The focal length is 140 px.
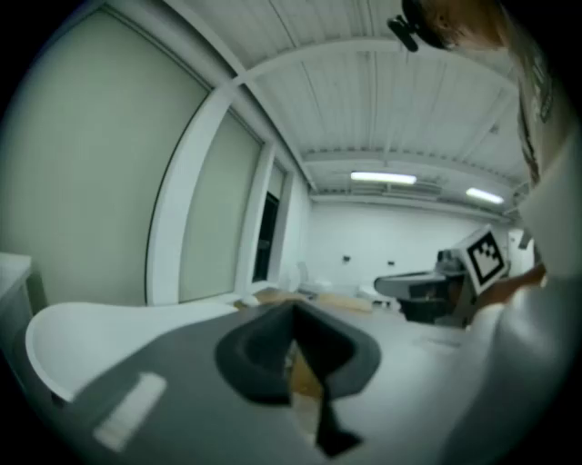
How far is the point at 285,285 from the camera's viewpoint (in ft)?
8.538

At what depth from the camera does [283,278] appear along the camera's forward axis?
8.195 feet

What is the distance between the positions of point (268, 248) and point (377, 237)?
2740mm

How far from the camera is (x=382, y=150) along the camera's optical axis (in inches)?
74.19

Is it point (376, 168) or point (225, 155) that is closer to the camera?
point (225, 155)

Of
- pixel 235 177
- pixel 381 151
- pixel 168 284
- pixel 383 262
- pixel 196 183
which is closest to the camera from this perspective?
pixel 168 284

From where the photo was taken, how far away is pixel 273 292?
60.89 inches

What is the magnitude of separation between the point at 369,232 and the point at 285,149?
2805 mm

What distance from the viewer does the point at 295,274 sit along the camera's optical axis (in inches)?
121.73

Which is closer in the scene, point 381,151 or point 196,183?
point 196,183

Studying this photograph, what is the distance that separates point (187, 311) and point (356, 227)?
12.158ft

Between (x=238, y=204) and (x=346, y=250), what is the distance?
9.471 feet

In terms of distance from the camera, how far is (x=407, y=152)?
5.565 ft

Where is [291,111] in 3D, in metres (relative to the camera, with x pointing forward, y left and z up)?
(1.512, 0.006, 1.655)

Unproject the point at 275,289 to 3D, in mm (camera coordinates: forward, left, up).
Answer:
(1694, 207, -745)

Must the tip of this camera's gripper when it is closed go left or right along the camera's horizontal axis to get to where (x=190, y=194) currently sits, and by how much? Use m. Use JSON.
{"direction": "left", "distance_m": 0.789}

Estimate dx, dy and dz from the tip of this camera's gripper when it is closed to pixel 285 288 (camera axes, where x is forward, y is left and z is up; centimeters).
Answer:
(256.1, 12.9, -109.7)

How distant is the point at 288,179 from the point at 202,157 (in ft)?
6.022

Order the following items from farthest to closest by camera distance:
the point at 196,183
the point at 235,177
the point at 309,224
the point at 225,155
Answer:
the point at 309,224 > the point at 235,177 > the point at 225,155 > the point at 196,183

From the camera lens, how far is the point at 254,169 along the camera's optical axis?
1.763 metres

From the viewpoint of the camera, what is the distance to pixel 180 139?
2.704ft

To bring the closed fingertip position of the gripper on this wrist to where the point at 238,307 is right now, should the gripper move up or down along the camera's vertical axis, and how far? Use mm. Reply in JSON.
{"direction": "down", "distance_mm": 596}

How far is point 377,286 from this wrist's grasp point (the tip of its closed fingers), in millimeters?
143

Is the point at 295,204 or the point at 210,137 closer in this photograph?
the point at 210,137

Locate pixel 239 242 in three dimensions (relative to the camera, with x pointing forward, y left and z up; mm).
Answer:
(1653, 656, -125)

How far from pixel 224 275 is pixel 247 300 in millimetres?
540

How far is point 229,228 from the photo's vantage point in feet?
4.891
